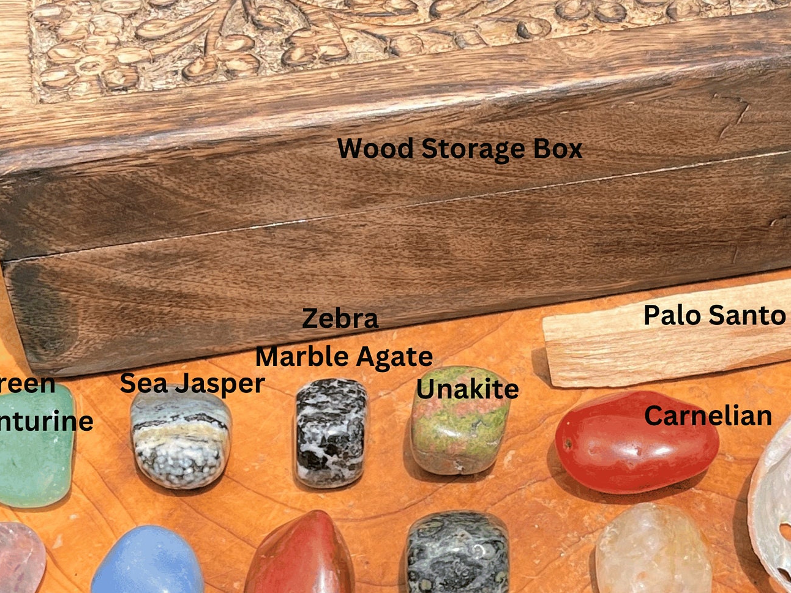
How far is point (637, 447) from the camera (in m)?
0.354
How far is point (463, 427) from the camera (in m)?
0.354
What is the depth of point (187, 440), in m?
0.352
